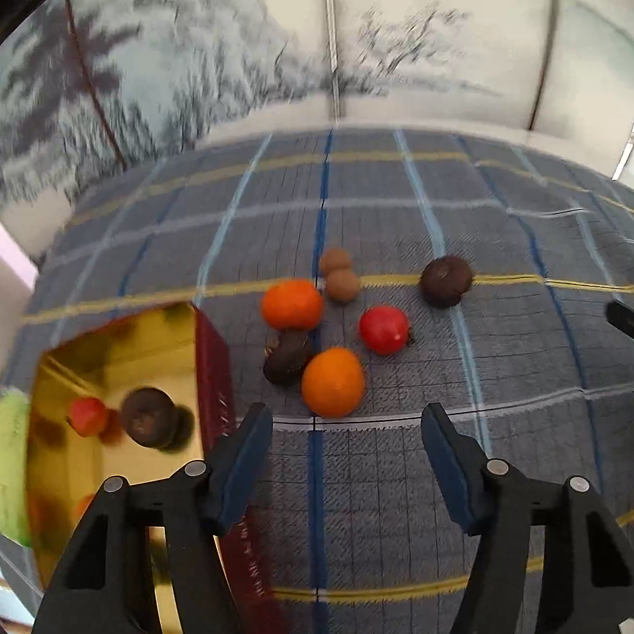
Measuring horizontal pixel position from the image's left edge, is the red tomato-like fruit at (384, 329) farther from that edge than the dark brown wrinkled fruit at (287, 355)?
Yes

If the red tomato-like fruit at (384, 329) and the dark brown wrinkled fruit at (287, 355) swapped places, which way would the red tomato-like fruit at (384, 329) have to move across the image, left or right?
Left

